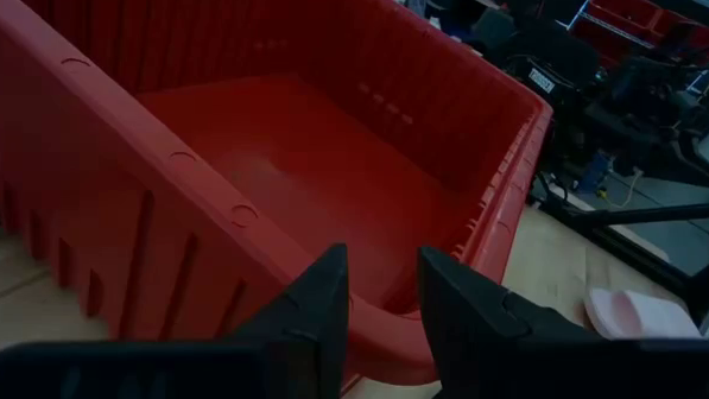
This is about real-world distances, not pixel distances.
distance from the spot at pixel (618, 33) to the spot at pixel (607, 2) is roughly thirty-seven centimetres
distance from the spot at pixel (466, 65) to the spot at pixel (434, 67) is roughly five centimetres
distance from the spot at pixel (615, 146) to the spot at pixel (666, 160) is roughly seven centimetres
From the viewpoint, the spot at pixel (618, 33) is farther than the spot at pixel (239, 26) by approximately three hundred centimetres.
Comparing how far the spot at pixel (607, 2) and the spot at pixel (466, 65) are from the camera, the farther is the spot at pixel (607, 2).
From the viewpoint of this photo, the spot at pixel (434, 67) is fifty-nine centimetres away.
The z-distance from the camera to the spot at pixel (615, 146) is sixty centimetres.
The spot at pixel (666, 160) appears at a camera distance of fifty-six centimetres.
